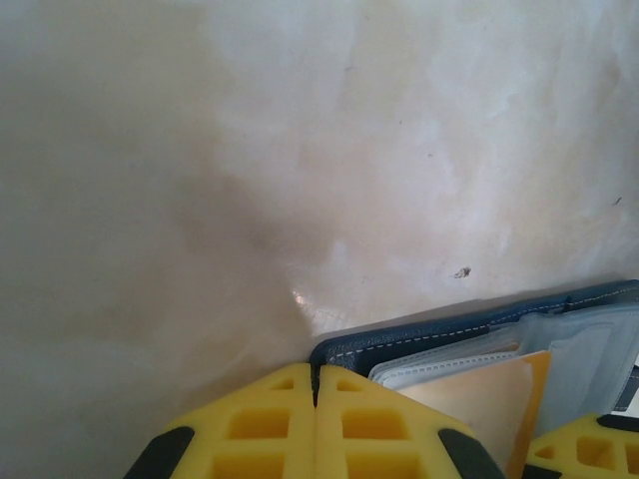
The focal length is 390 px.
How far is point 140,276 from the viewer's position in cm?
6.8

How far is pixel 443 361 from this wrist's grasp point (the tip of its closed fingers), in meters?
0.04

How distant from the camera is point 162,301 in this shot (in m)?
0.07

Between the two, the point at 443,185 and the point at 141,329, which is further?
the point at 443,185

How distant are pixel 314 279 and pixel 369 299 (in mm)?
18

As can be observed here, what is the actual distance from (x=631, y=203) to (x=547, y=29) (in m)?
0.09

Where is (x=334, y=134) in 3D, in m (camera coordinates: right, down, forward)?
(0.004, -0.021, 0.077)

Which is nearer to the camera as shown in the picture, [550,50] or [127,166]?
[127,166]

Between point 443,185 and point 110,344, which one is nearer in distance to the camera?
point 110,344

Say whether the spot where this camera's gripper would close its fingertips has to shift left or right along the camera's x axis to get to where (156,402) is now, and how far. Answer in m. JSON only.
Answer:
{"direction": "left", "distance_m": 0.032}

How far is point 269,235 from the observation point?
7.8cm

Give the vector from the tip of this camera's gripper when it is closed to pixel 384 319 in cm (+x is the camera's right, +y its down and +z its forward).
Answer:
(1.8, -1.4, 0.8)

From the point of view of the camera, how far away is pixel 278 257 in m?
0.08

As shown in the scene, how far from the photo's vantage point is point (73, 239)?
61 mm

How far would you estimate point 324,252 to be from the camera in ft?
0.28

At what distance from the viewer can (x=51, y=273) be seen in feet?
0.20

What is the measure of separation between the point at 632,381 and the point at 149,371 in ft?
0.62

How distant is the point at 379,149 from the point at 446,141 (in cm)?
2.0

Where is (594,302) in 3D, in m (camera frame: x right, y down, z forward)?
(0.105, 0.022, 0.144)

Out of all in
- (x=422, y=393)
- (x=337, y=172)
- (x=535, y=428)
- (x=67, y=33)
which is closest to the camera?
(x=67, y=33)

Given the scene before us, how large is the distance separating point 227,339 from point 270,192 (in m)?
0.03

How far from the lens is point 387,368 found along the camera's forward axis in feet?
0.31

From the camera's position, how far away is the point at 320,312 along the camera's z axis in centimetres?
9.1

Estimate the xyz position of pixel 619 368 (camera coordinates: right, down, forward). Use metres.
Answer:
(0.115, 0.047, 0.146)

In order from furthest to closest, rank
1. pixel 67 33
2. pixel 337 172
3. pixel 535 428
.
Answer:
pixel 535 428
pixel 337 172
pixel 67 33

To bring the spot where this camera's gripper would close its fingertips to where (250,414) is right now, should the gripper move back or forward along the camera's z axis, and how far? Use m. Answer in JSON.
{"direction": "back", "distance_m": 0.024}

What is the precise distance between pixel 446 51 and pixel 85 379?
0.10 m
